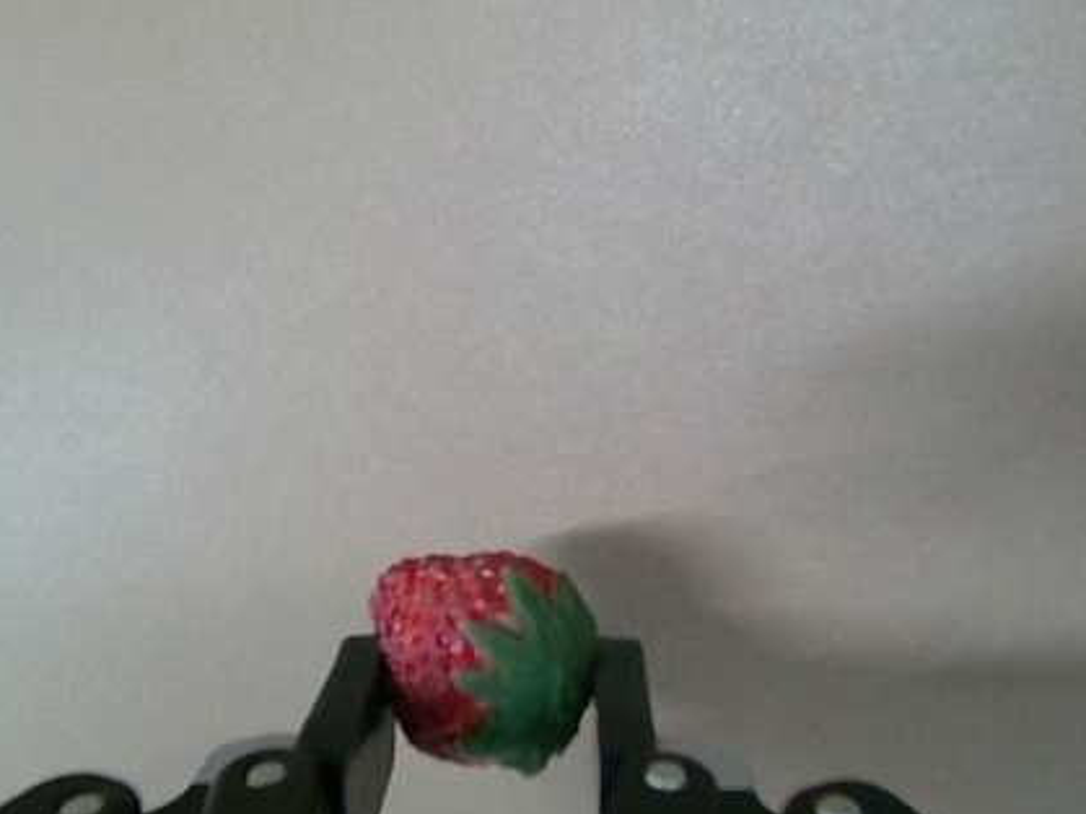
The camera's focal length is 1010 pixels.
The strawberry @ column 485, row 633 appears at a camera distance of 14 centimeters.
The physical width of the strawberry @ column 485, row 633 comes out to 3 centimeters.
